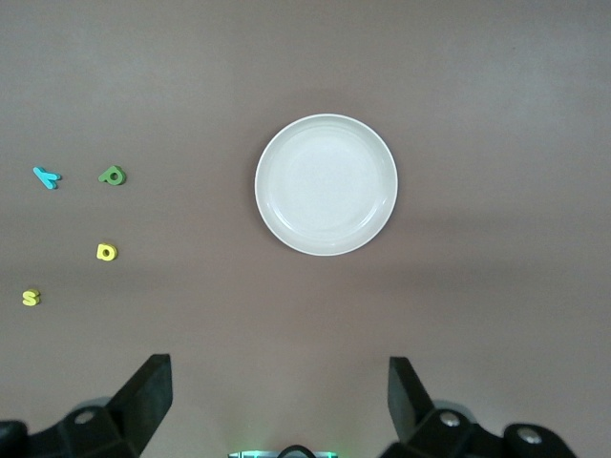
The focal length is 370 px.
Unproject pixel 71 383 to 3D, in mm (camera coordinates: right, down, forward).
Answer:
(-397, 256, 613)

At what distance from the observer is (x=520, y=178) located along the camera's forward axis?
0.54 m

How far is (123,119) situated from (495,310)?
63.1 centimetres

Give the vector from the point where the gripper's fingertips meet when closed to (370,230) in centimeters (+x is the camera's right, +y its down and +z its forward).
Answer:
(10.2, -6.0, 37.2)

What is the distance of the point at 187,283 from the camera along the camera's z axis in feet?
1.88

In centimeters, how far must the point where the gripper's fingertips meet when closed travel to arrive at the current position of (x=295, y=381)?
49.7

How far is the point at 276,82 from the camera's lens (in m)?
0.50

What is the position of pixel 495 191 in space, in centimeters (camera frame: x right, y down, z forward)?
(27.8, -5.8, 54.2)

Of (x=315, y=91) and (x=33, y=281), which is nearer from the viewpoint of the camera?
(x=315, y=91)

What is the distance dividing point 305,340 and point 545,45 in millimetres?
547

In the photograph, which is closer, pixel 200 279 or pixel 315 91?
pixel 315 91

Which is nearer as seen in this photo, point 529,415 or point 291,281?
point 291,281

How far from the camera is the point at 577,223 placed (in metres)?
0.56

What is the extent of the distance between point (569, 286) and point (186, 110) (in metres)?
0.64

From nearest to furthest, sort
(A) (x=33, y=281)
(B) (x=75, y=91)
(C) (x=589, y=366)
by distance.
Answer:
(B) (x=75, y=91)
(A) (x=33, y=281)
(C) (x=589, y=366)

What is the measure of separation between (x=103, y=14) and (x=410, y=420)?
0.57 metres

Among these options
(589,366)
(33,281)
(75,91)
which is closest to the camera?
(75,91)

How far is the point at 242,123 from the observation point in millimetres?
511

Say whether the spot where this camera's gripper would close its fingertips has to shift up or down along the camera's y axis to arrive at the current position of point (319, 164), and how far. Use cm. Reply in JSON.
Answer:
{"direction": "up", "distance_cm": 15.3}

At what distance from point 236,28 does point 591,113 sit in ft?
1.66

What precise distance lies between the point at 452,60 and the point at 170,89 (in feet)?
1.26

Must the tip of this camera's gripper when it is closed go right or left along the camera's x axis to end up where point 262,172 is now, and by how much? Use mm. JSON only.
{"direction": "left", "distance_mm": 52}

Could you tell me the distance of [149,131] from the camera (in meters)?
0.51

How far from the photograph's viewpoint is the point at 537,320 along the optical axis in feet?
1.96

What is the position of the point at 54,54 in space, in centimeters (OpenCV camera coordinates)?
(-33.4, -23.2, 48.3)

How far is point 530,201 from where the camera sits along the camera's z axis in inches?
21.54

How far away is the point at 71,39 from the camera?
0.48 metres
